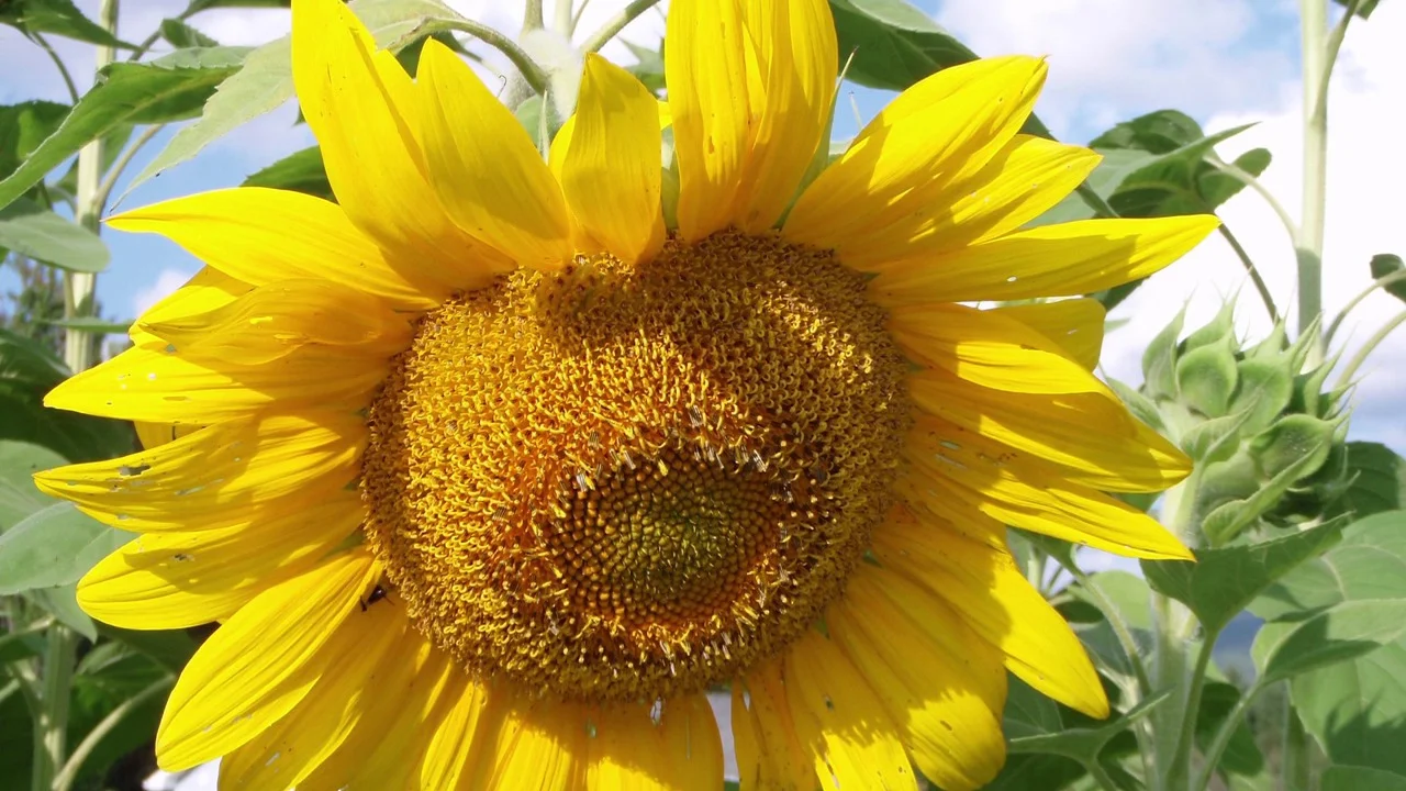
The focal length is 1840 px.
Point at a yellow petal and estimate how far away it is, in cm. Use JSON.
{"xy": [1044, 260], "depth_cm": 60.6}
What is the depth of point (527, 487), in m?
0.61
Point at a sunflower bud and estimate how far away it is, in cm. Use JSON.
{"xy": [1249, 424], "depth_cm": 73.1}
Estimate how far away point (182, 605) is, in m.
0.63
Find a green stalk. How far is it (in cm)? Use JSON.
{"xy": [1171, 642], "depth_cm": 80.9}
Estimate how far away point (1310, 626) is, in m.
0.75
